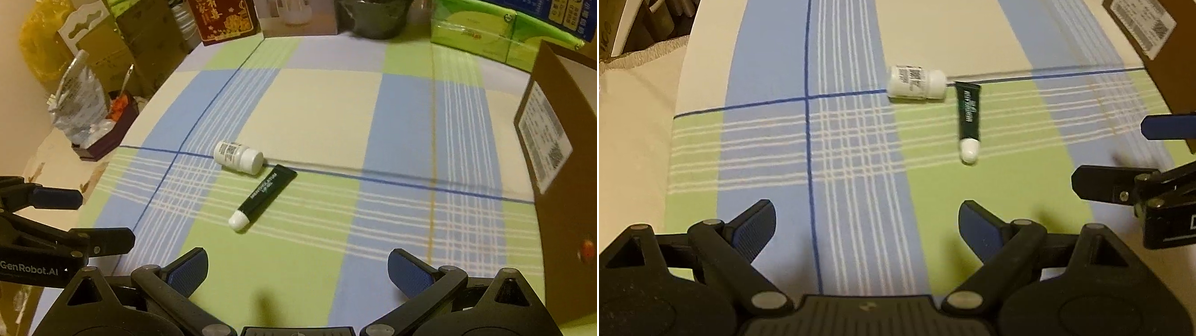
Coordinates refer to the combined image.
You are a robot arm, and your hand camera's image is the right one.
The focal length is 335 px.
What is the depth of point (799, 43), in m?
0.314
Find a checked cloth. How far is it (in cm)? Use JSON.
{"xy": [919, 18], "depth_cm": 33.2}
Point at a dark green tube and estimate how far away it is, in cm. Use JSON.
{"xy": [968, 119], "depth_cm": 25.9}
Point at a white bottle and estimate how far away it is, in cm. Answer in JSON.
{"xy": [916, 83], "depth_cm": 26.5}
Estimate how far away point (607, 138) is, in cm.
57.1
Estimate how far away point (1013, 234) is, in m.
0.097
